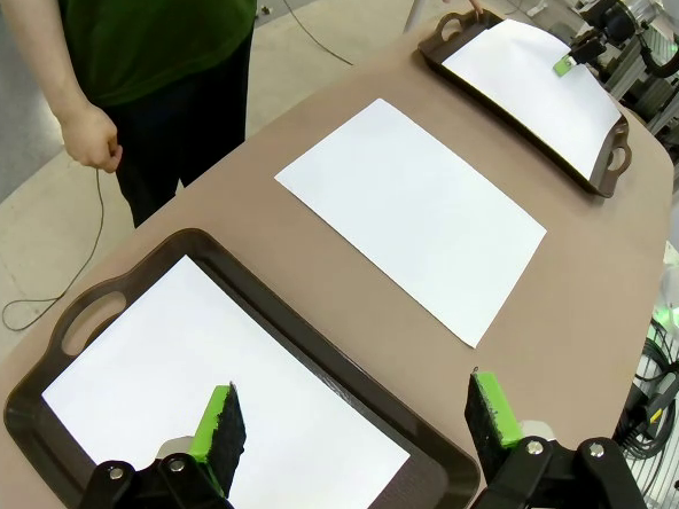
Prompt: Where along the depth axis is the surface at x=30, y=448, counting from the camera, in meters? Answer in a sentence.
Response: The camera is separated from the surface at x=30, y=448 by 0.283 meters.

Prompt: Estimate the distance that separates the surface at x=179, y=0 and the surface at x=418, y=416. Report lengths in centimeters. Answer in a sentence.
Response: A straight line from the surface at x=179, y=0 to the surface at x=418, y=416 would be 56.1 centimeters long.

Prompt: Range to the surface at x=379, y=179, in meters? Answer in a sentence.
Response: From the lens, the surface at x=379, y=179 is about 0.498 meters away.

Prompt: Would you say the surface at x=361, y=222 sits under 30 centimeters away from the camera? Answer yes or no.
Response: No

